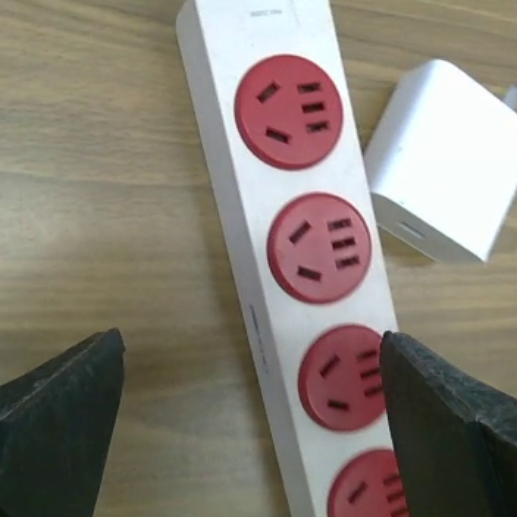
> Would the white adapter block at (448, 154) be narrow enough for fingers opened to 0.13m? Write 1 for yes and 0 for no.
1
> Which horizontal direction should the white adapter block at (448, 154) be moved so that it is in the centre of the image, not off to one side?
left
